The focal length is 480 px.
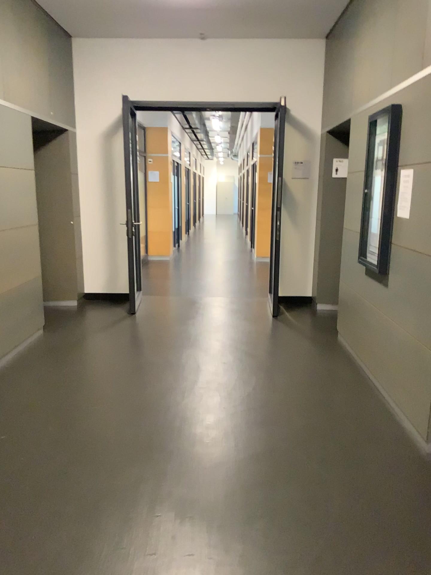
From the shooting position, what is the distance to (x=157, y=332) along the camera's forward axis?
15.7 feet

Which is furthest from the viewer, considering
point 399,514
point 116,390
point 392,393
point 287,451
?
point 116,390

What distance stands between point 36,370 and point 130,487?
179cm

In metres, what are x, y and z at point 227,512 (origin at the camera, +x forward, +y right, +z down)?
(2.16, 0.05, 1.02)

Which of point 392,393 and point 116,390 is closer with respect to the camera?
point 392,393

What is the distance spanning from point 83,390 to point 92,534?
4.92 ft

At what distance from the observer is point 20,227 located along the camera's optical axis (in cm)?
419

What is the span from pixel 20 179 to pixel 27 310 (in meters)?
1.16

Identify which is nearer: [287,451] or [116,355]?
[287,451]

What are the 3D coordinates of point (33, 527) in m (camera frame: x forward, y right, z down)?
(2.06, -0.79, 1.04)

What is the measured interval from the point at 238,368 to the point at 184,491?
1.66 m

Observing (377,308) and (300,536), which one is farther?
(377,308)

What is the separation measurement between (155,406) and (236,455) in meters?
0.79

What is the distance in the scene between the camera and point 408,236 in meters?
2.96

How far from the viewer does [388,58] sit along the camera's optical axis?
128 inches

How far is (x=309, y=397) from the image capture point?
3365 millimetres

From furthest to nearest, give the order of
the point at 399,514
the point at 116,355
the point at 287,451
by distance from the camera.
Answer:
the point at 116,355 > the point at 287,451 > the point at 399,514

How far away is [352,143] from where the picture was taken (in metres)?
4.14

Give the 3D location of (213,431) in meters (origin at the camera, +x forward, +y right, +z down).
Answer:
(2.88, -0.02, 0.87)

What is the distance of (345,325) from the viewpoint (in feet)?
14.7

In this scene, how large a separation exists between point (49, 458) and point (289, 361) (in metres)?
2.14

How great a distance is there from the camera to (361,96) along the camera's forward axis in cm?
388

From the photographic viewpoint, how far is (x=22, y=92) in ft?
13.6
